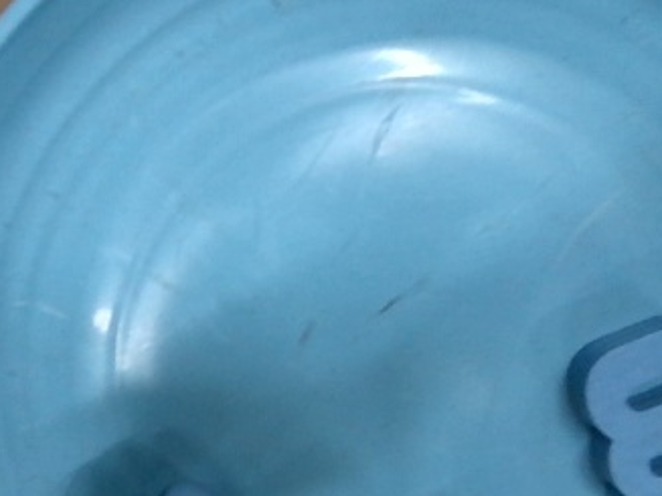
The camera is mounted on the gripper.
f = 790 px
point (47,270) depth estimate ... 0.149 m
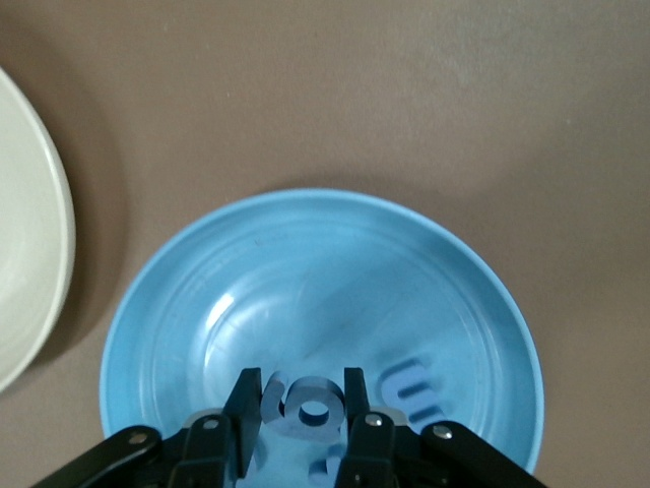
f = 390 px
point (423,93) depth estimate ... 0.180 m
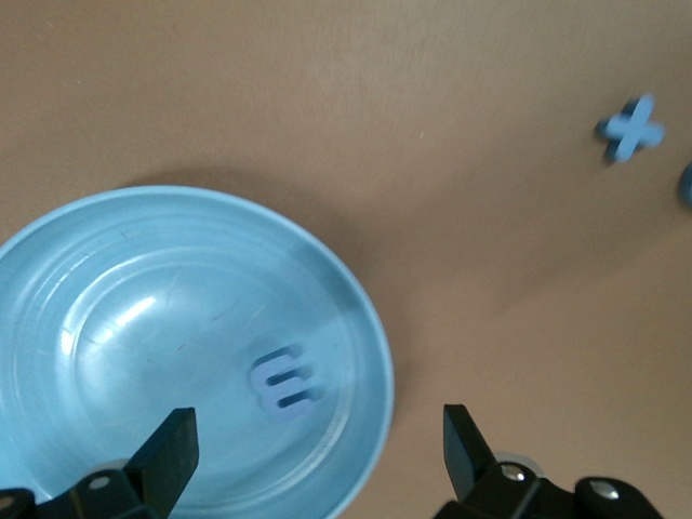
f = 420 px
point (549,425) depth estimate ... 0.248 m
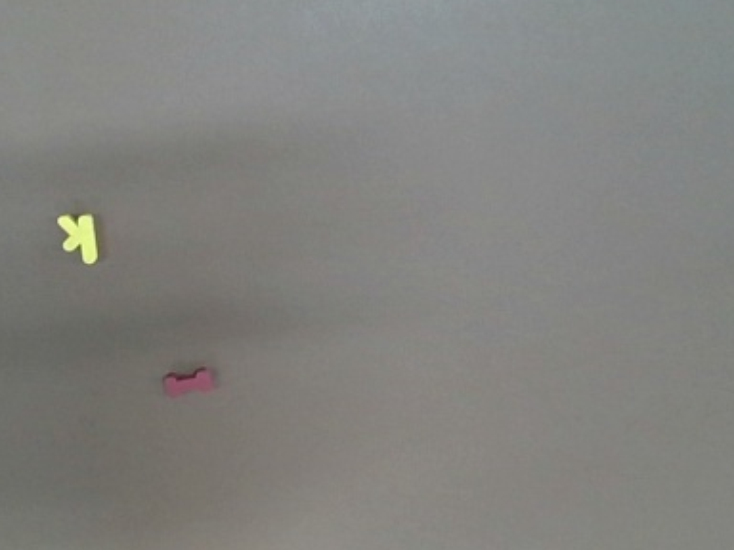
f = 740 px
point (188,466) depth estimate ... 0.550 m
